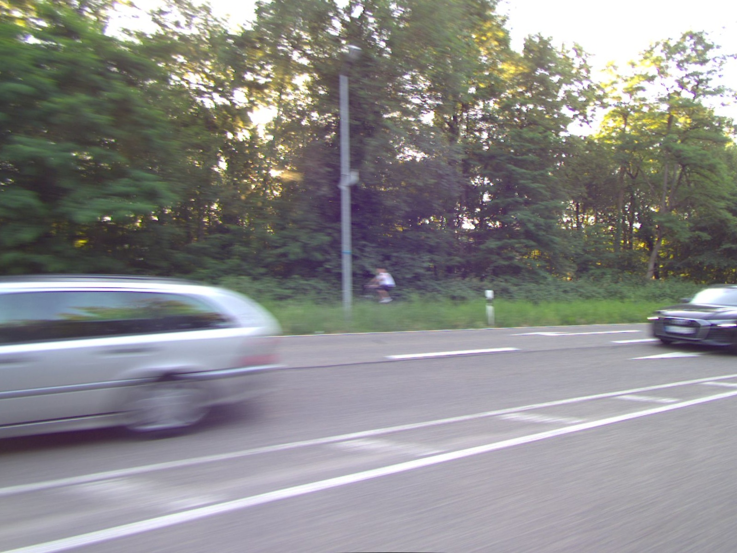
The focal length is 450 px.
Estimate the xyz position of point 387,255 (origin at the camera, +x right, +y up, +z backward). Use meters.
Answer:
(0.90, 0.93, -21.27)

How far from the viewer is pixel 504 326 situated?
12.7 meters

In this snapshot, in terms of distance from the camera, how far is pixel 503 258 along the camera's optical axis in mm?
24481

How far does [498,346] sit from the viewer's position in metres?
9.04

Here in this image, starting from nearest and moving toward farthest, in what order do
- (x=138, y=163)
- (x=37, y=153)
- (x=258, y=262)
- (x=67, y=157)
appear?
(x=37, y=153), (x=67, y=157), (x=138, y=163), (x=258, y=262)

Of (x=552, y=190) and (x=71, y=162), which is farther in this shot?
(x=552, y=190)

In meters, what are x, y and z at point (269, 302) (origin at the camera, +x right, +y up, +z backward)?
(-1.28, -0.32, -5.96)

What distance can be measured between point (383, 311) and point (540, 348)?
5.00 metres

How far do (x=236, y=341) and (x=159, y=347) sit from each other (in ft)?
2.19

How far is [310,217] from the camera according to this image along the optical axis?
19.0 metres

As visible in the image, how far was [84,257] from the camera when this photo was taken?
15.5m

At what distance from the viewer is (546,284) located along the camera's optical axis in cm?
2365

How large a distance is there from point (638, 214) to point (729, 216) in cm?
1132

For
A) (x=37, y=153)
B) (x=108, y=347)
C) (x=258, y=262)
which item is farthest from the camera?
(x=258, y=262)

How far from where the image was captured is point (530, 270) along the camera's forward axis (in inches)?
1009

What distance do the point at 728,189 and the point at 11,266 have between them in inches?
1563

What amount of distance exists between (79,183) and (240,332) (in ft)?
41.8

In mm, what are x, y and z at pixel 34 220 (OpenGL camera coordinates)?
(-9762, 1558, -13907)

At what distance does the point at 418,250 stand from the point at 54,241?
13706mm

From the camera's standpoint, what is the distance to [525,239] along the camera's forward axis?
24418 millimetres

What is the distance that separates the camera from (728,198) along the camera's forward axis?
30273mm

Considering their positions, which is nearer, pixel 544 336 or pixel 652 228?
pixel 544 336

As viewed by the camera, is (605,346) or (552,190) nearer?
(605,346)
